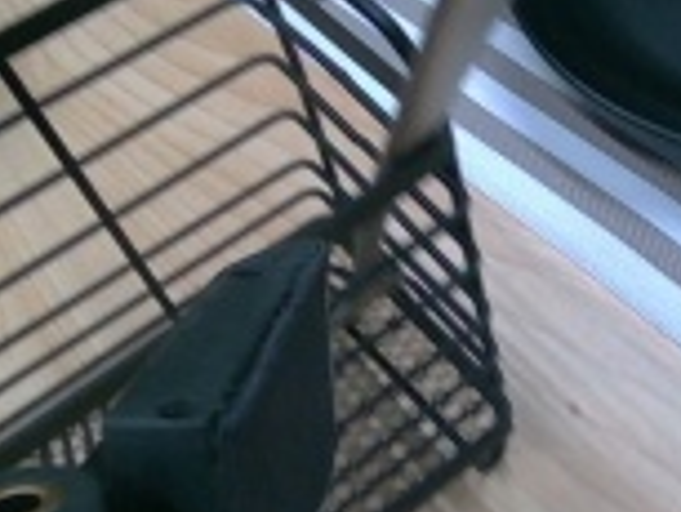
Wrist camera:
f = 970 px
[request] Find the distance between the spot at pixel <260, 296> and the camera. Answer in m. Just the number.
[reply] 0.090
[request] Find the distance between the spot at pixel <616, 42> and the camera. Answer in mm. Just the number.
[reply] 311
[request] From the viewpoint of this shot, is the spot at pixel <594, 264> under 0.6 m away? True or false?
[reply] True
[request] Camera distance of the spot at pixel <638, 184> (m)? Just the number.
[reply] 0.289
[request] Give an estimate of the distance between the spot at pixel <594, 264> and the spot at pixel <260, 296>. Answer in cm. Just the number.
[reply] 20.3
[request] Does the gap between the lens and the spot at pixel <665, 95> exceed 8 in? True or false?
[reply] True
